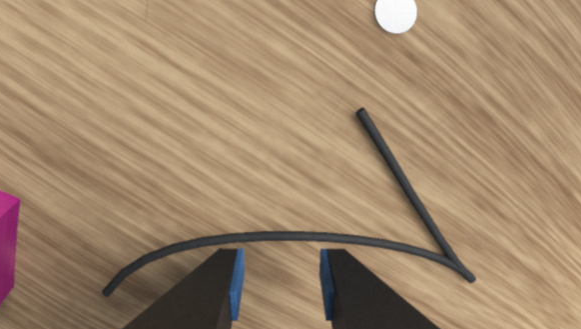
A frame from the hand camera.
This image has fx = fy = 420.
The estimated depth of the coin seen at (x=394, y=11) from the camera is 6.4 in.
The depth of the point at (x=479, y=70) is 7.0 in.
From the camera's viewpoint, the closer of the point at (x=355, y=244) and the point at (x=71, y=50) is the point at (x=71, y=50).
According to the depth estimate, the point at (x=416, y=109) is 7.1 in from the camera.
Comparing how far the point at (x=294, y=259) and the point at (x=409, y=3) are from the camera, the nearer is the point at (x=409, y=3).
